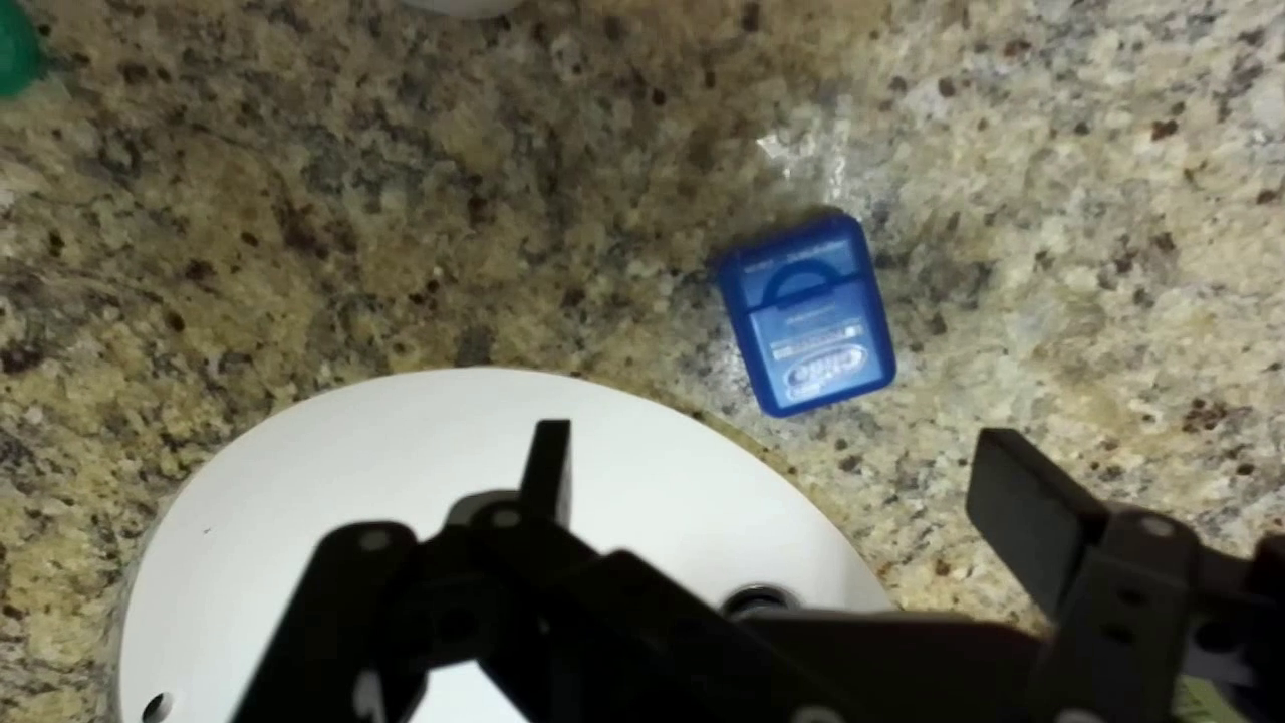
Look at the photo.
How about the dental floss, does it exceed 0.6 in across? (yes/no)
Yes.
